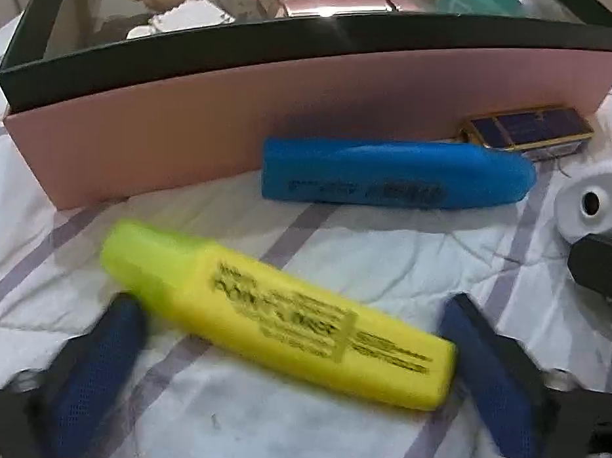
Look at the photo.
the yellow highlighter width across: 2.5 centimeters.
the yellow highlighter camera distance: 9.8 centimeters.
